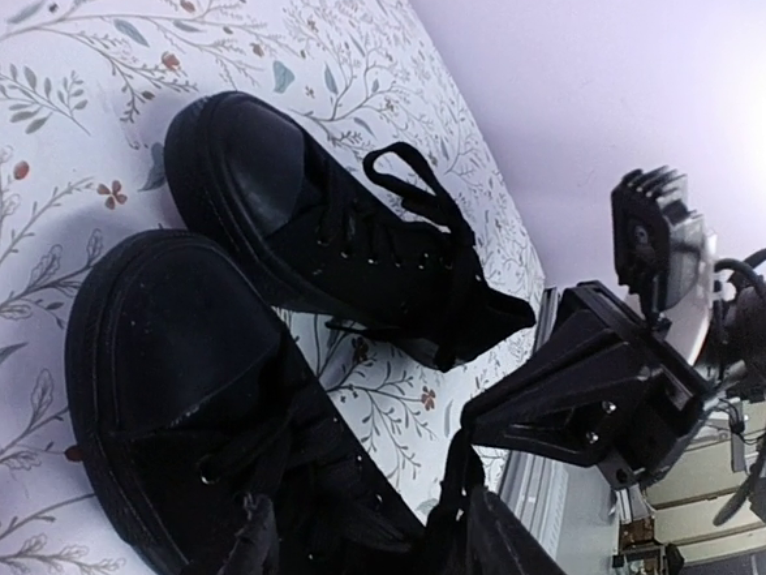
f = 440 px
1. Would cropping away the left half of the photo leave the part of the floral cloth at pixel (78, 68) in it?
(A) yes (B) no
B
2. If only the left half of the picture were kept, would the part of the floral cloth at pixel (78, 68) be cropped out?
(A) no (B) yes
A
